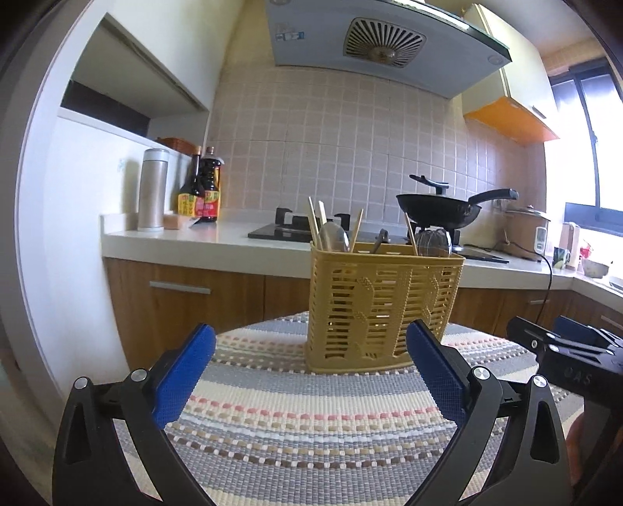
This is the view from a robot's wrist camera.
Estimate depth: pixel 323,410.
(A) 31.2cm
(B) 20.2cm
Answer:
(B) 20.2cm
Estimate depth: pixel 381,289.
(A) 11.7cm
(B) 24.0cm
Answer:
(B) 24.0cm
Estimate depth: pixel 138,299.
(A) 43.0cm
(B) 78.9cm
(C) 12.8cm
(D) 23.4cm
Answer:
(A) 43.0cm
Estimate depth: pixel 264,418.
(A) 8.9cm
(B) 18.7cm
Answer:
(B) 18.7cm
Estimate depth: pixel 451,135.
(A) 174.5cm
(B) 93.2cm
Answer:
(B) 93.2cm
